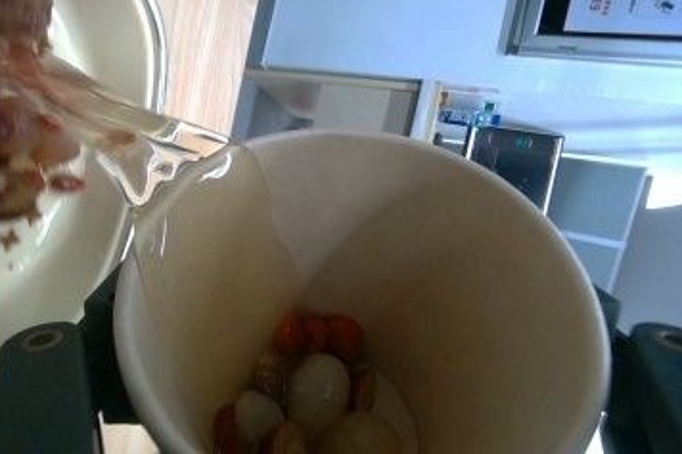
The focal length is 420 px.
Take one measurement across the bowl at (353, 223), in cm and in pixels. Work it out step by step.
Physical span ≈ 7.7 cm
Opposite edges: (117, 290), (592, 293)
Span in pixels = √((592 - 117)² + (293 - 290)²) = 475 px
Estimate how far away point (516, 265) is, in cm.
8.2
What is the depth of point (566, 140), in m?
1.632
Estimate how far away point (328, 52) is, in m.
1.473
